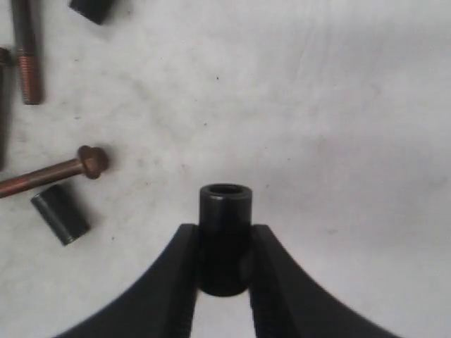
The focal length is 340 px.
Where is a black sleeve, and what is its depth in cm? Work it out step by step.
Location: (225, 205)
Edge pixels: (223, 296), (226, 184)
Apparent size = √((226 - 223)² + (296 - 184)²) = 112 px
Actual size ≈ 3.6 cm
Distance from the camera = focal length · actual size / apparent size = 340 · 3.6 / 112 = 10.9 cm
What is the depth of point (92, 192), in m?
0.22
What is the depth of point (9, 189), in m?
0.21
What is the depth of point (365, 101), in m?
0.20
